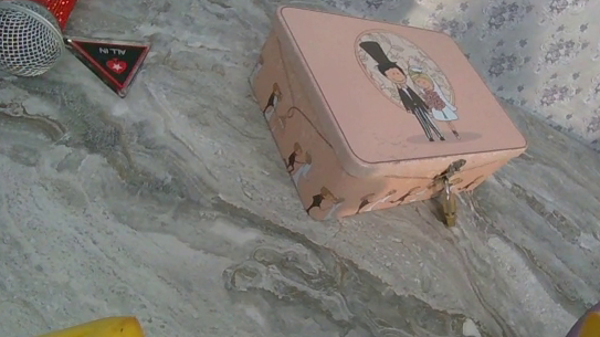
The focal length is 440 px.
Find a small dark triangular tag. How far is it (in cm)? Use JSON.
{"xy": [113, 60], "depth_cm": 35.8}
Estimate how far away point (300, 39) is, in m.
0.367
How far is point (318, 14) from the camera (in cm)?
40.4
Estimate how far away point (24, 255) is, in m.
0.254
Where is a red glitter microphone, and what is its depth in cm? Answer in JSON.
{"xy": [32, 14], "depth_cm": 29.5}
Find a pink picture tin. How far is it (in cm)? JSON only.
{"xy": [374, 106], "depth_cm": 36.5}
